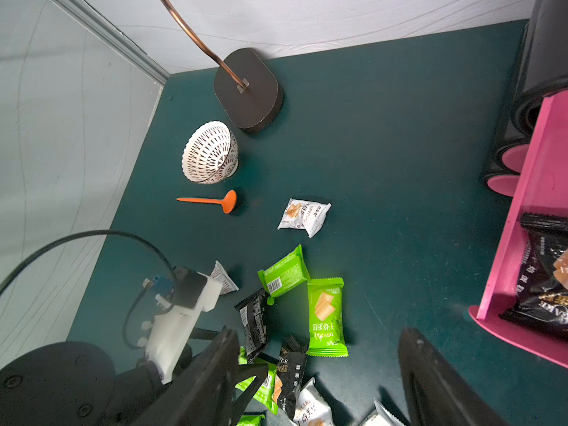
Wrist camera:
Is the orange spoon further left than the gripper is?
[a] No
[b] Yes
b
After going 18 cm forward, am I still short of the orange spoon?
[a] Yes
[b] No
a
